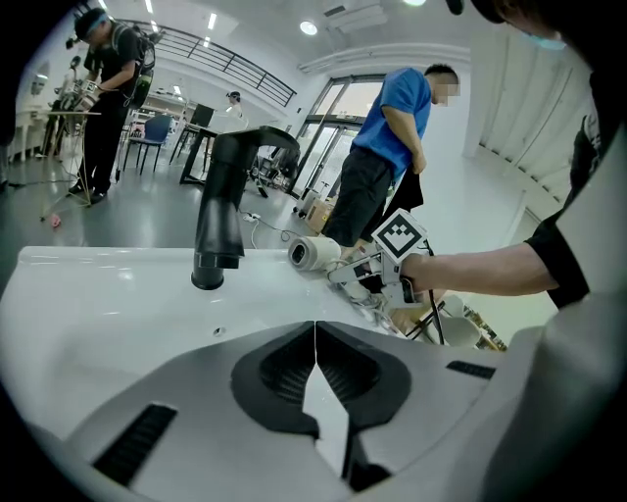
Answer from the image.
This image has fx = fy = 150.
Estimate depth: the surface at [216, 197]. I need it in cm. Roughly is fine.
11 centimeters
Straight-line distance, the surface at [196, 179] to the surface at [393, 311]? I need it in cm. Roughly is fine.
315 centimeters
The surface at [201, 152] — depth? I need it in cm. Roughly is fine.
314 centimeters
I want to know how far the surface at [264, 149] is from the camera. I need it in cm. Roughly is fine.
447 centimeters
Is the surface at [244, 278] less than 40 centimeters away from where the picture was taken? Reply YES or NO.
YES
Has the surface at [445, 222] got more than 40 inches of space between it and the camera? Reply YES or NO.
YES
